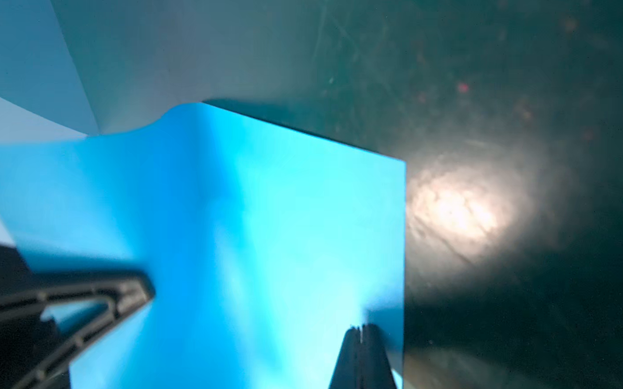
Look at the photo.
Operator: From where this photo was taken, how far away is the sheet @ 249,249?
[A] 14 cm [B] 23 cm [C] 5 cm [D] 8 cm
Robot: [A]
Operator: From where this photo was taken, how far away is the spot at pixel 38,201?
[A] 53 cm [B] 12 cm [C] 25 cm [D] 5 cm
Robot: [B]
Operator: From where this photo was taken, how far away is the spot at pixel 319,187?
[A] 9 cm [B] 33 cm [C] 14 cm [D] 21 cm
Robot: [A]
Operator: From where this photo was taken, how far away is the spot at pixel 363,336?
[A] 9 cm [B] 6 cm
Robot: [A]
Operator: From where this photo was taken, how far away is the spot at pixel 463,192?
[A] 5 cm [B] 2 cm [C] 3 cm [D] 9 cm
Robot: [A]
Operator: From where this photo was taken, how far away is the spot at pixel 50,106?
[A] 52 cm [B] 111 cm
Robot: [A]
